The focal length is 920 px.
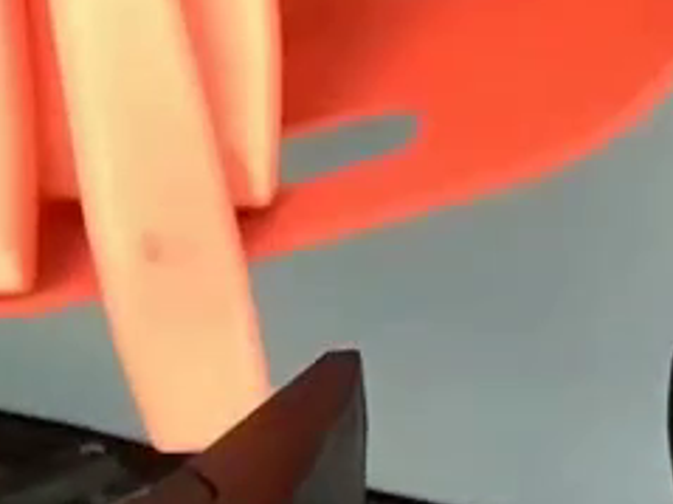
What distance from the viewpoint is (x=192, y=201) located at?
0.123 meters

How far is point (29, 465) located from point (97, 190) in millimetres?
125

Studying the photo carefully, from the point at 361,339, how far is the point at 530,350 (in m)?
0.045

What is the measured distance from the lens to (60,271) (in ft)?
0.446

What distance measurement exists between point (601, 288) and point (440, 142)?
0.110 m

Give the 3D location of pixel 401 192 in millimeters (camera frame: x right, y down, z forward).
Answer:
(10, -8, 131)

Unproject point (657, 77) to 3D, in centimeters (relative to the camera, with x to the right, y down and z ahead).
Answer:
(4.4, -2.4, 12.0)

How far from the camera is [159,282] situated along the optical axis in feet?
0.401

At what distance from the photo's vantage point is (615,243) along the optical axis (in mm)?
223

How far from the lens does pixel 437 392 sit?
0.240 m

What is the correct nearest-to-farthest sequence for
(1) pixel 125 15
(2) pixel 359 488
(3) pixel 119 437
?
(2) pixel 359 488 < (1) pixel 125 15 < (3) pixel 119 437

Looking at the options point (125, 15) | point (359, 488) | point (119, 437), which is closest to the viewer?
point (359, 488)

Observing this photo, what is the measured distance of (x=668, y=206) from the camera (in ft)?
0.717

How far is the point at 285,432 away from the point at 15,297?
66 millimetres

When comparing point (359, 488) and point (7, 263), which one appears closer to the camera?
point (359, 488)

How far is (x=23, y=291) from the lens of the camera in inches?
5.23

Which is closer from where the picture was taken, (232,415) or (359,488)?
(359,488)

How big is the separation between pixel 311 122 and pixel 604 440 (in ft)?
0.485

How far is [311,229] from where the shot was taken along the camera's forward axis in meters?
0.133

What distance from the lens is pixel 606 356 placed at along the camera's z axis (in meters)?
0.239

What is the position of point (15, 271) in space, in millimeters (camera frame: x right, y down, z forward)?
(-44, 3, 131)

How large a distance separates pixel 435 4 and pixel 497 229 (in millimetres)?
68
